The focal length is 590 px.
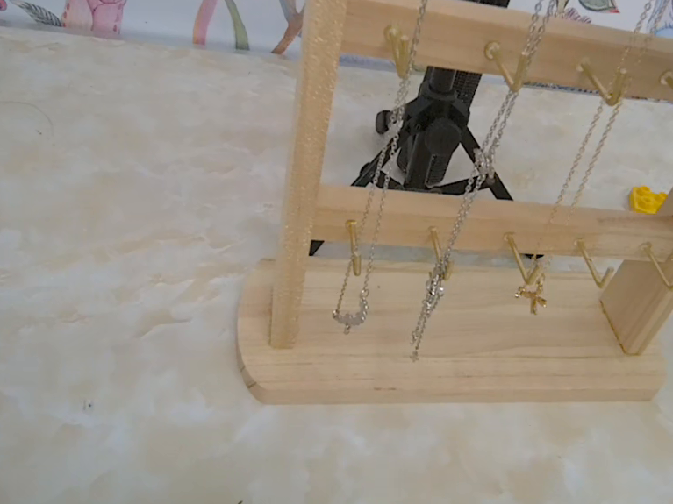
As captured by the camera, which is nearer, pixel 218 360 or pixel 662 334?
pixel 218 360

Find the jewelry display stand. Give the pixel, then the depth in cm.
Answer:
[500,43], 21.5 cm

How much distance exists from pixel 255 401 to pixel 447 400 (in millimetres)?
97

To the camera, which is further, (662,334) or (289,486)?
(662,334)

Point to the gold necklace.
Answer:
(531, 289)

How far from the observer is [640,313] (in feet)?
1.03

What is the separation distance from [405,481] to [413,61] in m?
0.18

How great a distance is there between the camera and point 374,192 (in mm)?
274

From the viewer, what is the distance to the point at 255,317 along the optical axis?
0.32m

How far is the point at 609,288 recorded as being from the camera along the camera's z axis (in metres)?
0.34

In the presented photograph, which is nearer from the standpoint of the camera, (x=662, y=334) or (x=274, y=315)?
(x=274, y=315)

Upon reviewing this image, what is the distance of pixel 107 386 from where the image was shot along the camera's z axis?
0.30 m

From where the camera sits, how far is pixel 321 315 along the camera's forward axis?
323mm

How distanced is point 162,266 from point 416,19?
207 millimetres

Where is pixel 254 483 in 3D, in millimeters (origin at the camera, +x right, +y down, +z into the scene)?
(-34, 95, 273)

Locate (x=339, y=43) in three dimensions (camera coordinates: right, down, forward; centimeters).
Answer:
(0.2, -6.8, 20.5)

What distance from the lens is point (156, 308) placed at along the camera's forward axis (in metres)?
0.33

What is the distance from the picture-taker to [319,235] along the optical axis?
0.27 meters

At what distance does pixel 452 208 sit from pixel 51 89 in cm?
32.4
